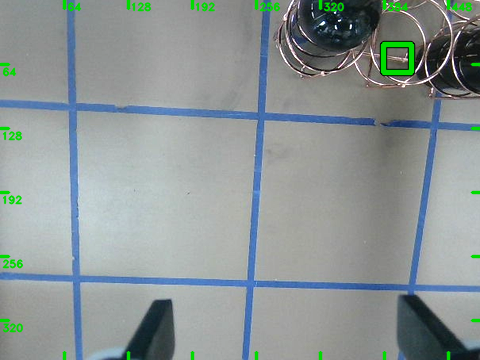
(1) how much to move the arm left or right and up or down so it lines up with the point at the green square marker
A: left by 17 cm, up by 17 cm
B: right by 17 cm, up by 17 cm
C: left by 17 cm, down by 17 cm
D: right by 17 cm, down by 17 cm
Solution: B
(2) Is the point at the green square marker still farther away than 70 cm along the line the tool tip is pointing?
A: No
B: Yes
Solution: A
